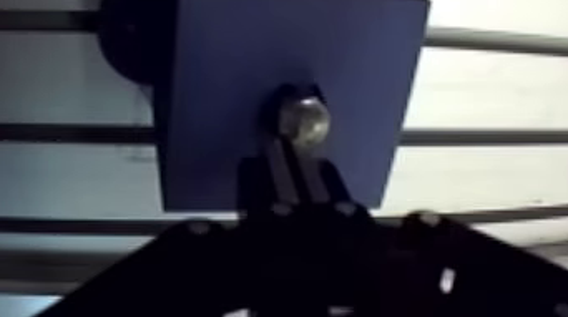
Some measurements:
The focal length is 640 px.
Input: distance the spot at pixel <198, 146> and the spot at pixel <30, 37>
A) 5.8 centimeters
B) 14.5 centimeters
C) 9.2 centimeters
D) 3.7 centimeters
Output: C
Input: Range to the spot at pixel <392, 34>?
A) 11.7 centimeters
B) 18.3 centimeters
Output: B
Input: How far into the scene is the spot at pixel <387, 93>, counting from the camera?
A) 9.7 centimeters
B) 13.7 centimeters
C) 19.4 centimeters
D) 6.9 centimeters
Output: C
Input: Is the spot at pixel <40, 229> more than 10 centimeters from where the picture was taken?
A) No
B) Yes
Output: B
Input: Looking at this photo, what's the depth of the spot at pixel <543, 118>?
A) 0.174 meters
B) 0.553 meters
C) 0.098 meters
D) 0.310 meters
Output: D
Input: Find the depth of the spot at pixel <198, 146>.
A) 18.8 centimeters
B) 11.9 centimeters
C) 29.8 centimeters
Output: A
